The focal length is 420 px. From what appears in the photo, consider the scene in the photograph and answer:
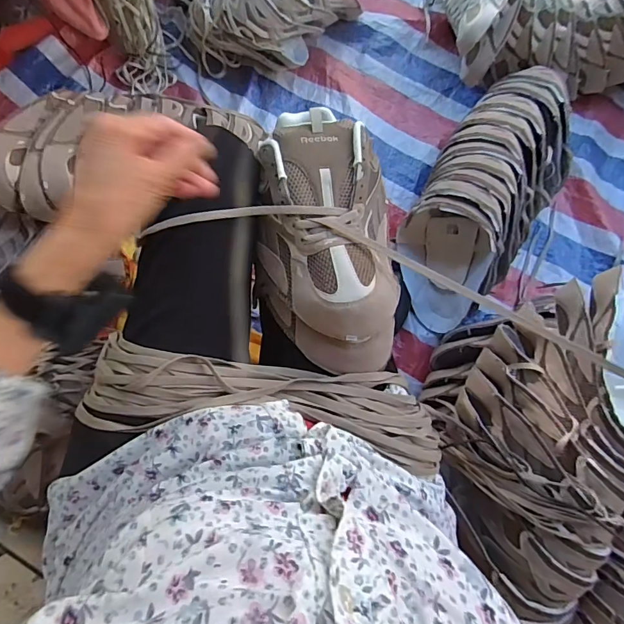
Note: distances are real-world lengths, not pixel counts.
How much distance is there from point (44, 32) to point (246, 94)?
43.6 cm

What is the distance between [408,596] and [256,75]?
3.212 feet

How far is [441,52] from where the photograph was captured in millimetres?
966

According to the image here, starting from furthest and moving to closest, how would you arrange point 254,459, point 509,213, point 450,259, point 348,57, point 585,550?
point 348,57 → point 450,259 → point 509,213 → point 585,550 → point 254,459

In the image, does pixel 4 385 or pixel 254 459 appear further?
pixel 254 459

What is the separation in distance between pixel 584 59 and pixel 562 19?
0.105 metres

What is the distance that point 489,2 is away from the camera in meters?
0.835

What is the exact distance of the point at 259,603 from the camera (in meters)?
0.216

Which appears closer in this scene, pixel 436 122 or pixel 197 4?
pixel 197 4

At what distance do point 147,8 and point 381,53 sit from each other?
0.535 m

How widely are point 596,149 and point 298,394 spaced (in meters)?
0.994

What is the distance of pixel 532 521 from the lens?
0.597 meters

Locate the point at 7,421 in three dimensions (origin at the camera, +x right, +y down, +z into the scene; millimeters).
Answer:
(-210, 74, 271)

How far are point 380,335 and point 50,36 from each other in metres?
0.931

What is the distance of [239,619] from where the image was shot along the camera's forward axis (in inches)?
8.14

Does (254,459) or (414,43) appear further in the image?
(414,43)

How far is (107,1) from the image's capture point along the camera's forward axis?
75.7 cm

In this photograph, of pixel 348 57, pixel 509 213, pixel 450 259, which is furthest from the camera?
pixel 348 57

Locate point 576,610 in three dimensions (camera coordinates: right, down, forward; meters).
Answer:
(0.355, 0.406, 0.666)

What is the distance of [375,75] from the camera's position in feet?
3.191

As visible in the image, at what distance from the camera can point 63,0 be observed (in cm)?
73.4

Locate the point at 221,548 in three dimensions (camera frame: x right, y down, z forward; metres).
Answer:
(-0.052, 0.127, 0.236)

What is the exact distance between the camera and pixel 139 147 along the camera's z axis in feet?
0.940
